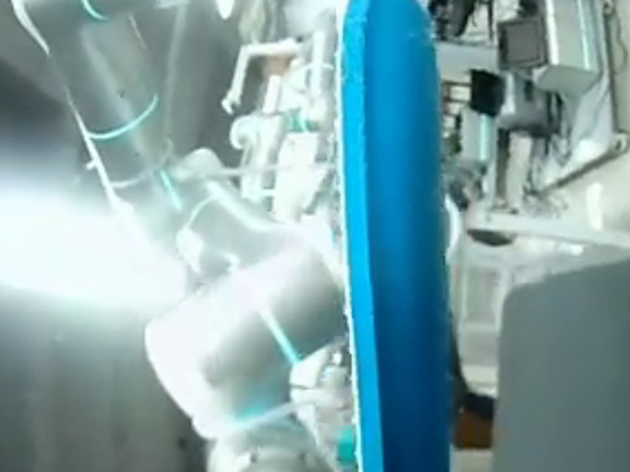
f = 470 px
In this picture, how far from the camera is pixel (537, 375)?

19.1 inches

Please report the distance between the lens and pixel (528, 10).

66.4 inches

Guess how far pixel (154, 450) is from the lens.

162.6 inches

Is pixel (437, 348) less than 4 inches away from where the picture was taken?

yes

